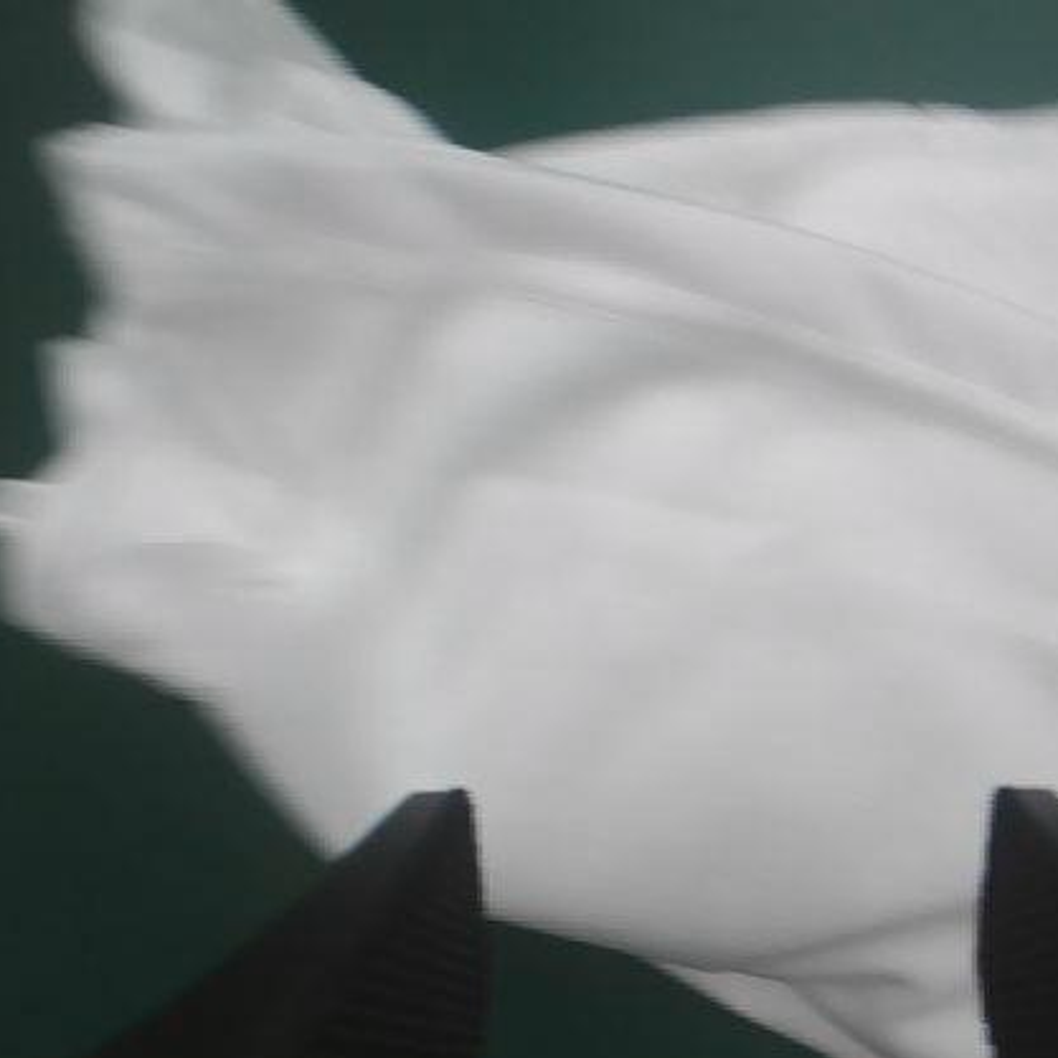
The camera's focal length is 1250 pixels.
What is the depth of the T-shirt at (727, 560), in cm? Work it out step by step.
Actual size ≈ 19.1 cm
Opposite edges: (619, 945), (856, 107)
Size in the image = sqrt((856 - 619)^2 + (945 - 107)^2) = 871 px
Distance = focal length * actual size / size in the image = 1250 * 19.1 / 871 = 27.4 cm
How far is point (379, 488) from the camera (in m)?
0.294
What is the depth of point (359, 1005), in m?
0.086
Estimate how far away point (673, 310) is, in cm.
27.7
